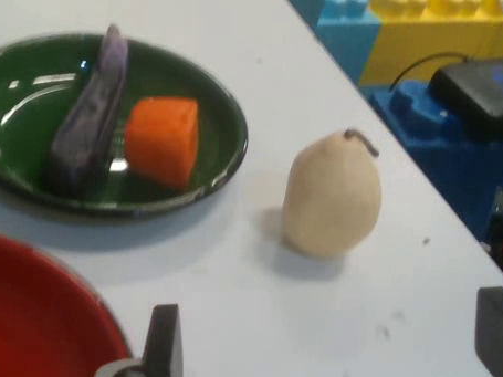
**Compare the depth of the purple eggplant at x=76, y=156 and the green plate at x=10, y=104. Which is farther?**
green plate

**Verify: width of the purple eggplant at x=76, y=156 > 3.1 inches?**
no

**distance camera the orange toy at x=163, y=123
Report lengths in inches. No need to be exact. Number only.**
19

